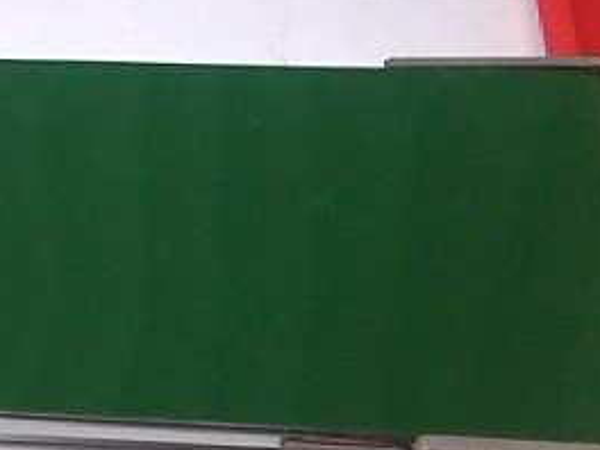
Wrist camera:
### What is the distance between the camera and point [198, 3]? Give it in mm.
531 mm

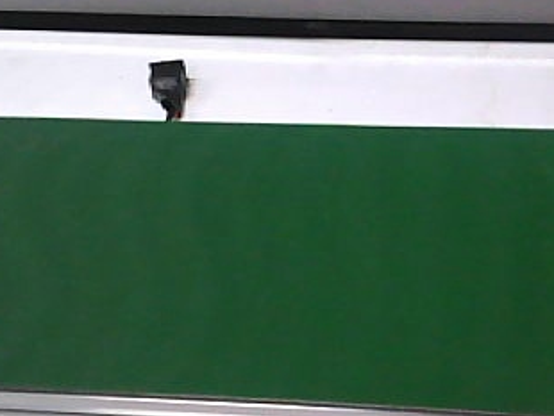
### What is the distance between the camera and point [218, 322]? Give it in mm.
323 mm

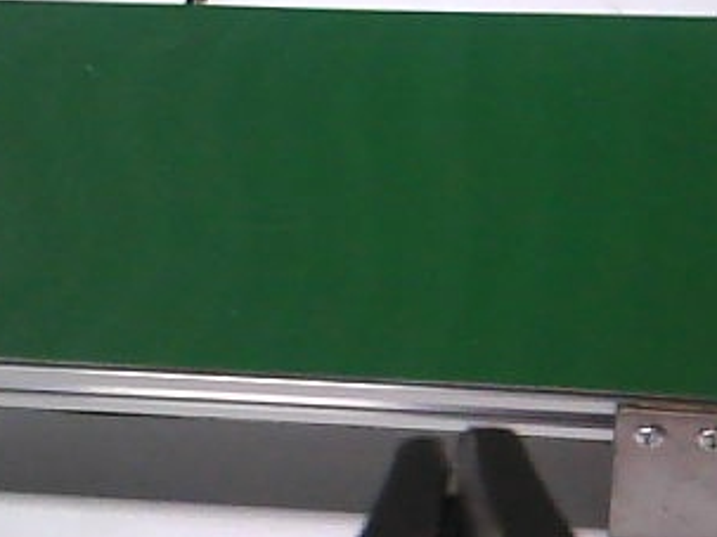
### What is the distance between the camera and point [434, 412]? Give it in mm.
298 mm

